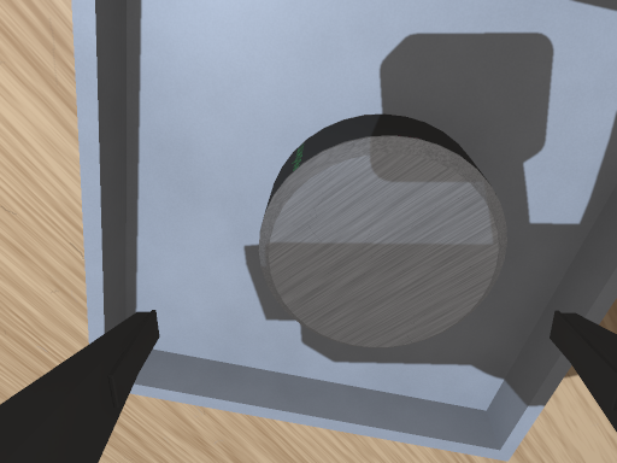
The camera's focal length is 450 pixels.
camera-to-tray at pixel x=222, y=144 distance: 174mm
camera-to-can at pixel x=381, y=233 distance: 149mm
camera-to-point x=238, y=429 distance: 258mm
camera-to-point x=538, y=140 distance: 167mm
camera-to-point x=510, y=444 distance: 214mm
